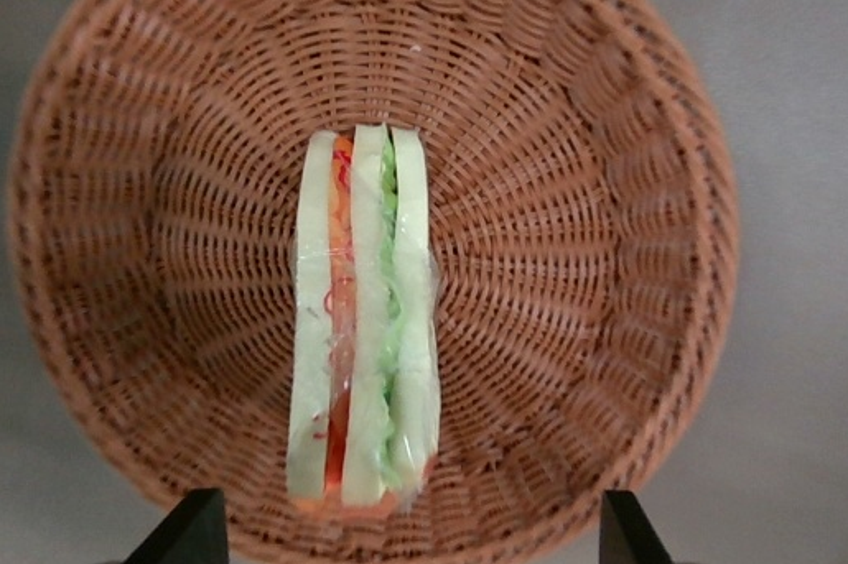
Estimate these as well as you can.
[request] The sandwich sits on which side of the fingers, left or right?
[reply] left
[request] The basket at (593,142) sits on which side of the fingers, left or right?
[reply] right
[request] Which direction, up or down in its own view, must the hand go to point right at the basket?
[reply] up
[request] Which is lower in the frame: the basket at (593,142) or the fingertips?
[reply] the fingertips
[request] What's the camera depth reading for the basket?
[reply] around 280 mm
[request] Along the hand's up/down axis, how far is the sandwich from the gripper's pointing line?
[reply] up by 27 mm
